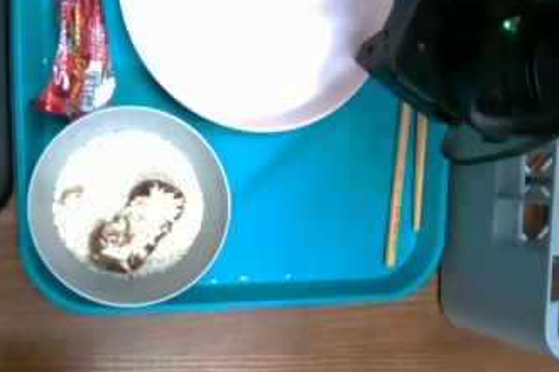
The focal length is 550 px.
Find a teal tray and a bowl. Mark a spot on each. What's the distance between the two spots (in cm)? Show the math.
Teal tray: pixel (313, 173), depth ≈ 39.7 cm
Bowl: pixel (117, 291), depth ≈ 34.1 cm
Offset in the image plane ≈ 15.2 cm
Depth offset = 39.7 − 34.1 = 5.6 cm
Straight-line distance = √(offset in the image plane² + depth offset²) = √(15.2² + 5.6²) = 16.2 cm
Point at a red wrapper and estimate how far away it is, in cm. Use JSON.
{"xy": [80, 88], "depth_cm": 31.8}
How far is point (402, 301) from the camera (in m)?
0.425
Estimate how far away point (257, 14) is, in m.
0.373
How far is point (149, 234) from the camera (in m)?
0.347
